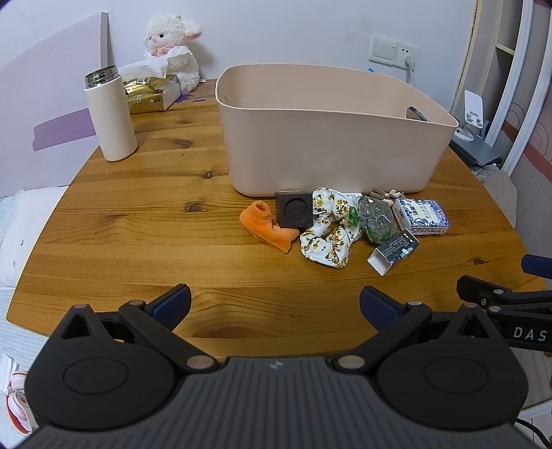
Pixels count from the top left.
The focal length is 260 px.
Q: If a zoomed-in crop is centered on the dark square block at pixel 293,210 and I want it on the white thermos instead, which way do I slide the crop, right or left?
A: left
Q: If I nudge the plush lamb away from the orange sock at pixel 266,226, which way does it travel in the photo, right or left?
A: left
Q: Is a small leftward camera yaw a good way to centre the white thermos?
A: yes
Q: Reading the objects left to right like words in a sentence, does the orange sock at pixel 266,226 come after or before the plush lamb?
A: after
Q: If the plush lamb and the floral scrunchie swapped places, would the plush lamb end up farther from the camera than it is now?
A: no
